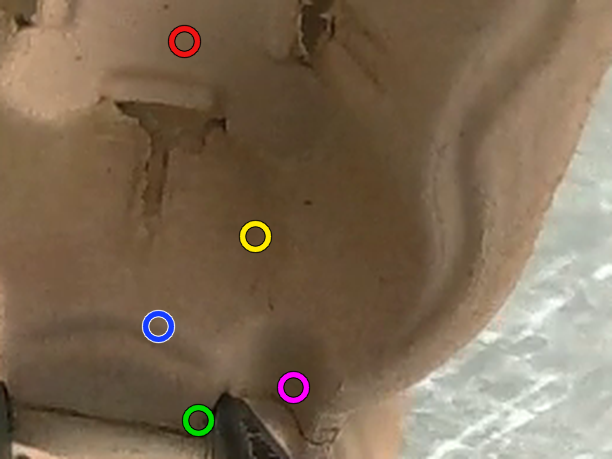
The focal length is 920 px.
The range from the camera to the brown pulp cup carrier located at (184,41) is 154 millimetres.
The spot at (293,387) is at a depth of 139 millimetres.
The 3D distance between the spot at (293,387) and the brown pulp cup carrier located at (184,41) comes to 60 millimetres.
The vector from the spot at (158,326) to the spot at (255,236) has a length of 22 millimetres.
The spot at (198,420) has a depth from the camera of 139 millimetres.
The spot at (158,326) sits 136 millimetres from the camera.
